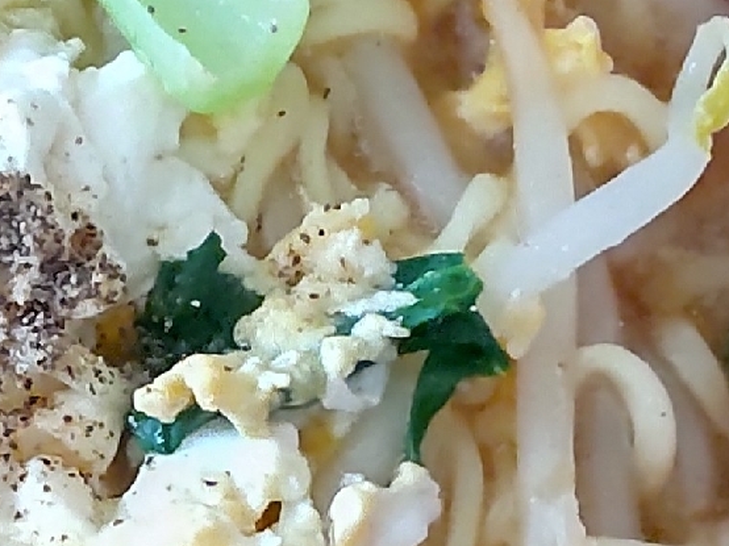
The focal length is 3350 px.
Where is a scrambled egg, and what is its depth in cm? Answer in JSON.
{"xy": [73, 537], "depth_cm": 29.9}
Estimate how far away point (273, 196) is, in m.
0.325
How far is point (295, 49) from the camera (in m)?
0.327
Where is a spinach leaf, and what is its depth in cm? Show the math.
Position in the image: (444, 334)
Opposite edges: (417, 458), (446, 250)
Span in the image = √((446 − 417)² + (458 − 250)²) = 210 px
Physical span ≈ 1.9 cm
Distance = focal length × physical span / span in the image = 3350 × 1.9 / 210 = 30.3 cm
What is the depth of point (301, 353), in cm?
30.2
